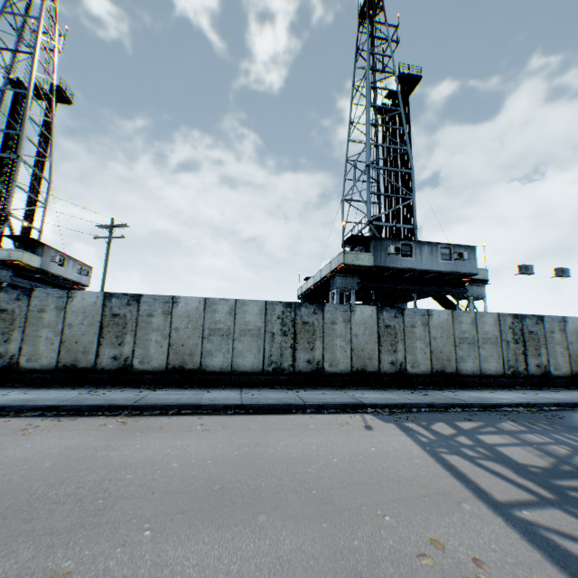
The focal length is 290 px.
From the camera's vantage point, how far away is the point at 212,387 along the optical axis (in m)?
10.8

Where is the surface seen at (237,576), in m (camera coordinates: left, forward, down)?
(0.44, 2.48, 2.47)

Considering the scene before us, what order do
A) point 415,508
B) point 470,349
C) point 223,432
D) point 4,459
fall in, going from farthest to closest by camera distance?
point 470,349 > point 223,432 > point 4,459 > point 415,508

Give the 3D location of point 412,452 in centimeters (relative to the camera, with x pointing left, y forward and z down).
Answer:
(-234, 549, 310)

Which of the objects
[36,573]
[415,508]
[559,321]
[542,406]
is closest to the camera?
[36,573]

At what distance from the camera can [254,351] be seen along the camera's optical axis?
11516 millimetres

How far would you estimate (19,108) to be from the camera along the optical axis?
995 inches

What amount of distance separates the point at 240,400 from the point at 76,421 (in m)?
4.04

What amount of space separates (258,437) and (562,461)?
18.5 ft

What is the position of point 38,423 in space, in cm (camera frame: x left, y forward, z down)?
(570, 657, 305)

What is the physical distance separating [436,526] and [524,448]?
4116 millimetres

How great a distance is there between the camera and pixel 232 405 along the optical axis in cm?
826

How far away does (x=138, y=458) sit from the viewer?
15.9 feet

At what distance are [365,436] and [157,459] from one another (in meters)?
4.16

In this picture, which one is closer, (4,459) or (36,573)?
(36,573)

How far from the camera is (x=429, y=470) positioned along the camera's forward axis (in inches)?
186

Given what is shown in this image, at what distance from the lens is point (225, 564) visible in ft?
8.57

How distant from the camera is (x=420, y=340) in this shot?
12.8m

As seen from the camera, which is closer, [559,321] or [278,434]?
[278,434]

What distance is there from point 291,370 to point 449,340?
7.35 meters

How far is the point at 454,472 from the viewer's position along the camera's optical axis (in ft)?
15.2

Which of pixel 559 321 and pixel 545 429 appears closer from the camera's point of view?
pixel 545 429

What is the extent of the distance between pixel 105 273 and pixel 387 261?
18.1m
